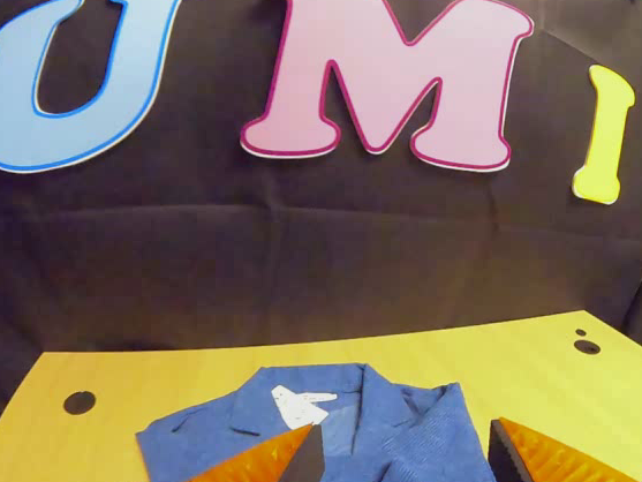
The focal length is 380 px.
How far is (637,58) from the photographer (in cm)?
43.0

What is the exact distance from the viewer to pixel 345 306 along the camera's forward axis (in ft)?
1.836

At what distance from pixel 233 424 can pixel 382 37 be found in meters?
0.554

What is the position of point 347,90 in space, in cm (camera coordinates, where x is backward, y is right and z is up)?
(-42.4, 2.3, 21.3)

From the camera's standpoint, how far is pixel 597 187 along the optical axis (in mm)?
523

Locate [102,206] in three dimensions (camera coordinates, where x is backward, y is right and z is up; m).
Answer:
(-0.433, -0.297, 0.062)

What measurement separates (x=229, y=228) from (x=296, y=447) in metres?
0.400

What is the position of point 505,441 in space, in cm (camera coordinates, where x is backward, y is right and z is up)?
(-9.8, 6.1, -7.8)

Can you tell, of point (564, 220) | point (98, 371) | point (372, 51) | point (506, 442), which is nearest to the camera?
point (506, 442)

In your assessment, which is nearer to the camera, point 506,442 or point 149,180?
point 506,442

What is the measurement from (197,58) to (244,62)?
0.060 m

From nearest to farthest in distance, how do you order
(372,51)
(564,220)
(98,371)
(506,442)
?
(506,442)
(372,51)
(98,371)
(564,220)

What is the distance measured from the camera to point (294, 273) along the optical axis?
0.523 metres

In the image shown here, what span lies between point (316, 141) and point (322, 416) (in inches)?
14.88

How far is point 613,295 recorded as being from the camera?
66.4 cm

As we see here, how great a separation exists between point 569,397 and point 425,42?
1.935ft

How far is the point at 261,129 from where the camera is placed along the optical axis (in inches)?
17.00

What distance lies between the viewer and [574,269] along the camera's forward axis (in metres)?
0.602

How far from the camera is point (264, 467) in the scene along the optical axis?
0.097m

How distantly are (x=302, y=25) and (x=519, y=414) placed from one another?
61.7cm

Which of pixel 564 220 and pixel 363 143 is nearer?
pixel 363 143

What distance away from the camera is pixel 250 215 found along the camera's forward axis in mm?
478
